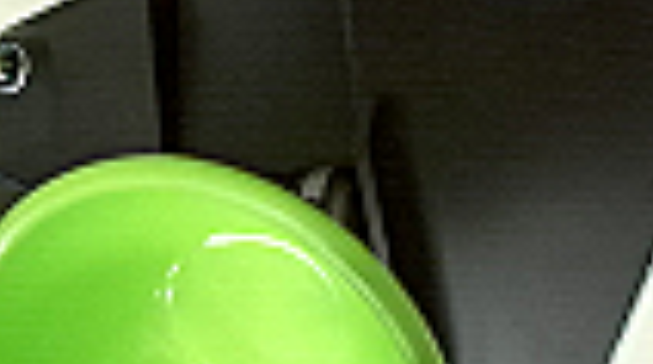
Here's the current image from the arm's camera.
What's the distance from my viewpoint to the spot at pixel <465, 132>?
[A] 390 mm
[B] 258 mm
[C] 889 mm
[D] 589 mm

[A]

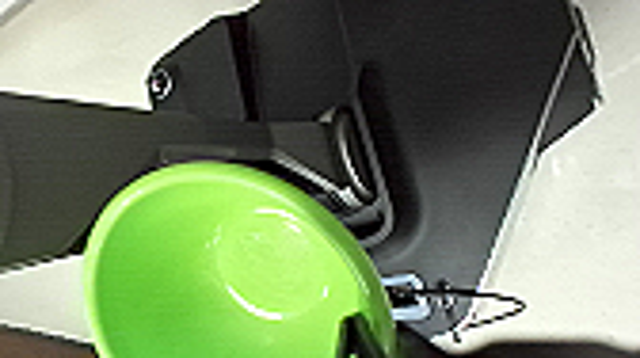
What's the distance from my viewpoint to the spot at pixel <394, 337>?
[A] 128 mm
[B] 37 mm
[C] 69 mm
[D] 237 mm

[A]

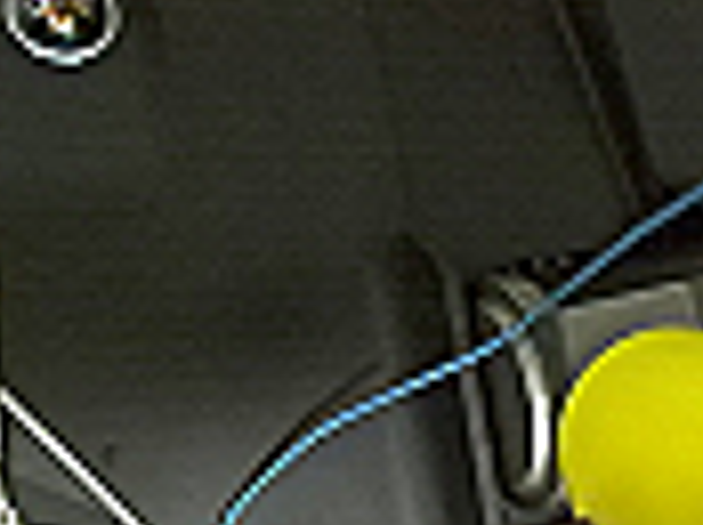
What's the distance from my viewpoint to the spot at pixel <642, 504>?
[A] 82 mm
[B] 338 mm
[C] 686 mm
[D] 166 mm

[D]

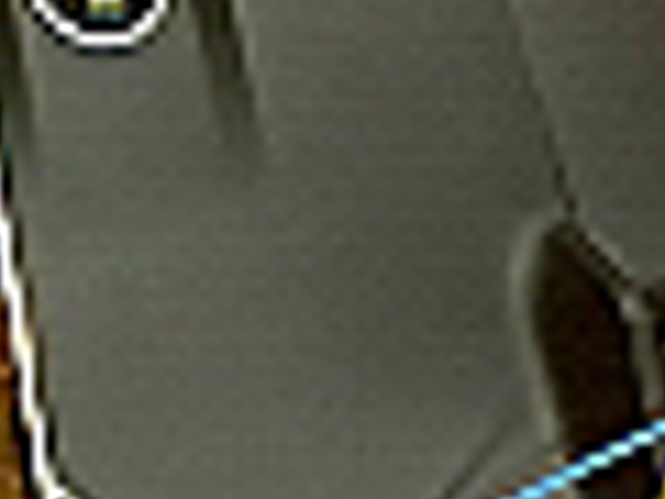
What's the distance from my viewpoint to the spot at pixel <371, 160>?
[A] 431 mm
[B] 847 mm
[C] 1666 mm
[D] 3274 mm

[A]

